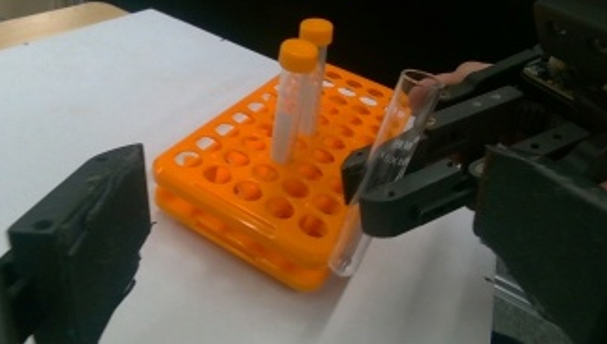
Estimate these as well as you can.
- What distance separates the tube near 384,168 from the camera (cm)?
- 15.8 cm.
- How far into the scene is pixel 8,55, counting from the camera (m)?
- 0.381 m.
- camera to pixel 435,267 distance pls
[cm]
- 30.6 cm.
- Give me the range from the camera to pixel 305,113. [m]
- 0.294 m.
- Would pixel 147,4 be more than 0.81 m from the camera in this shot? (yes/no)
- Yes.
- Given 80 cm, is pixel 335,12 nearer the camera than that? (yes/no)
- No.
